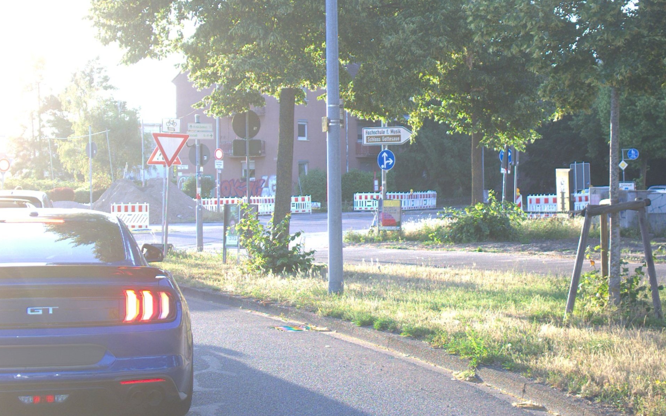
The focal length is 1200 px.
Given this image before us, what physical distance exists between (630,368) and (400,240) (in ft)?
77.2

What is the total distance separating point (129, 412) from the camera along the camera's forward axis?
690 centimetres

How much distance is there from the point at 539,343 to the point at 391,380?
6.02 feet

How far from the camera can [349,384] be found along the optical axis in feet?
30.4

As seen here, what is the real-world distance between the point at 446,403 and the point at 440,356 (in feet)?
6.57

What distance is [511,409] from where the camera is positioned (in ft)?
27.0

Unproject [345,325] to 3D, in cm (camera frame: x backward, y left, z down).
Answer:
(-1299, -13, 126)

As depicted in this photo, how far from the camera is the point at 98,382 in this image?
6603mm

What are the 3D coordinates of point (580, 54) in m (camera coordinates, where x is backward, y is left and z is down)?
(-12.00, -2.46, -1.52)

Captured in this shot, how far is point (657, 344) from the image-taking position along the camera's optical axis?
1050cm

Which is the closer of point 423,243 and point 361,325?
point 361,325

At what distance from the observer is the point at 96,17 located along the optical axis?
21.4 m

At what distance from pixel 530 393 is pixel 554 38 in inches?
176

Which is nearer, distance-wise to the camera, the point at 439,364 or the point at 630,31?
the point at 439,364

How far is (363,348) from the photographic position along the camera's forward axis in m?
11.5

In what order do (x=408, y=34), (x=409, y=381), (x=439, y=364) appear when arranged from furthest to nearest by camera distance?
(x=408, y=34)
(x=439, y=364)
(x=409, y=381)

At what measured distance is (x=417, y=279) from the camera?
729 inches

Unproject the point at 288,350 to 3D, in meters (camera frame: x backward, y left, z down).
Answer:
(-11.38, 0.42, 1.34)

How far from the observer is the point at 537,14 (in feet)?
39.5

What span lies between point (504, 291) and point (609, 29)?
16.3 feet

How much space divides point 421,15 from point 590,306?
777 cm

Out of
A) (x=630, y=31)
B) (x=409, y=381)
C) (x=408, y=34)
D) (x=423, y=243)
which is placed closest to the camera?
(x=409, y=381)

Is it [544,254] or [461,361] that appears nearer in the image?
[461,361]
